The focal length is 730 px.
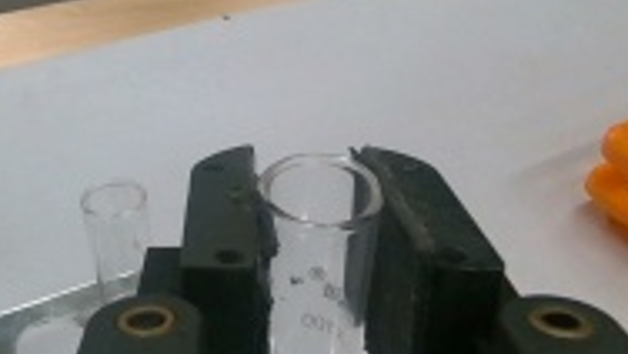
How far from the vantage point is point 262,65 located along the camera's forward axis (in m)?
0.440

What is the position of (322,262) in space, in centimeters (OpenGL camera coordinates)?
(0.1, -1.1, -9.1)

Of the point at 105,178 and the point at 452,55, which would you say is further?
the point at 452,55

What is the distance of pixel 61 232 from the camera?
306mm

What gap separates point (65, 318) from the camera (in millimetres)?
179

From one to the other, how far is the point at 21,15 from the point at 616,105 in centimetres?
39.2

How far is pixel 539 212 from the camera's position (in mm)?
365

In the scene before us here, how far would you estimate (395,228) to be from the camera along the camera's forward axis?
91 mm

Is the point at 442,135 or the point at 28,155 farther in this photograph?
the point at 442,135

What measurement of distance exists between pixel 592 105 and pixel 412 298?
40.3cm

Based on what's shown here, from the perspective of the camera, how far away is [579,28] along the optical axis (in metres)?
0.534

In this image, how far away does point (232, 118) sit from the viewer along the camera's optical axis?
392mm

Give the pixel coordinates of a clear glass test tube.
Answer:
(312, 302)

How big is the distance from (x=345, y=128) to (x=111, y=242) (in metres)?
0.245

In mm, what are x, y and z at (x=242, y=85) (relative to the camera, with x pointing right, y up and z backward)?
(-42, 53, -419)

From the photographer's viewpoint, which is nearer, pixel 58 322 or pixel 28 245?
pixel 58 322

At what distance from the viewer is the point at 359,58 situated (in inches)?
18.22

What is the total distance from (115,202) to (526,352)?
0.377ft
